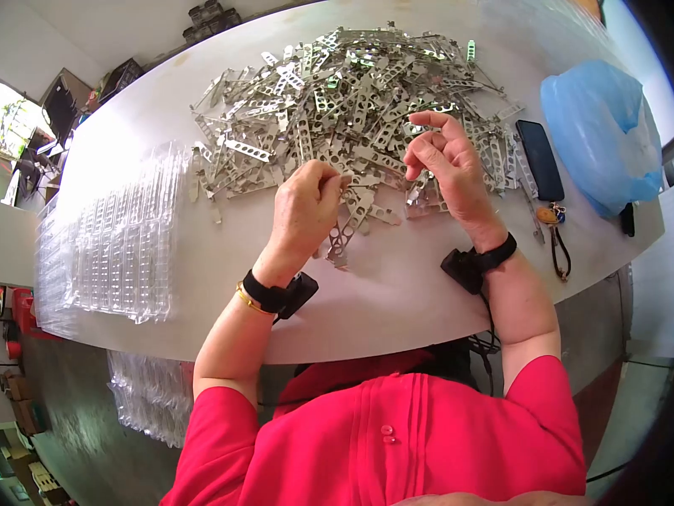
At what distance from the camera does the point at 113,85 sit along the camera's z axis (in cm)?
123.2

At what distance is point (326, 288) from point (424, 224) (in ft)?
0.589

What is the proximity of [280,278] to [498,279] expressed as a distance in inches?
11.10

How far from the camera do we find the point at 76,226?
41.3 cm

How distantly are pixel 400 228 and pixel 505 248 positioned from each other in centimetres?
16.3

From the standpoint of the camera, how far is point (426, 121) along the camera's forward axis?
0.879 ft

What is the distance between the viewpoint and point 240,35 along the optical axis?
48.1 cm

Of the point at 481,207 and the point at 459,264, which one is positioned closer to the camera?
the point at 481,207

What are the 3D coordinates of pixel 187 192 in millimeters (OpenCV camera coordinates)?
(-286, -116, 430)

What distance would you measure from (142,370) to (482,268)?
2.974 feet

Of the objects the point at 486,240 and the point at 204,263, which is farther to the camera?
the point at 204,263

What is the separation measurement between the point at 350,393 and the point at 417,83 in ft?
1.625

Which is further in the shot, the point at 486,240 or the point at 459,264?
the point at 459,264

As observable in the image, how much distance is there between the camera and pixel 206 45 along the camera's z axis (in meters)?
0.493

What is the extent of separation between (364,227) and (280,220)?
13.7 cm

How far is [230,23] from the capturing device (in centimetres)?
132.2

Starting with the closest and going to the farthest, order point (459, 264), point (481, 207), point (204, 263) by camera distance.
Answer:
point (481, 207) → point (459, 264) → point (204, 263)

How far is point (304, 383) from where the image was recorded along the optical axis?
0.457 m

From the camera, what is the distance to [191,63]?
20.07 inches

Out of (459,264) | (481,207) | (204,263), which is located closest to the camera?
(481,207)

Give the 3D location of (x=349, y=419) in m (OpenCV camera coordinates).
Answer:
(0.019, 0.172, 0.228)

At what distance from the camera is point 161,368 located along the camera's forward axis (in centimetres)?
56.7

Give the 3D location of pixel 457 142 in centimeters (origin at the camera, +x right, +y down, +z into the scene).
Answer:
(14.5, -12.5, 25.9)
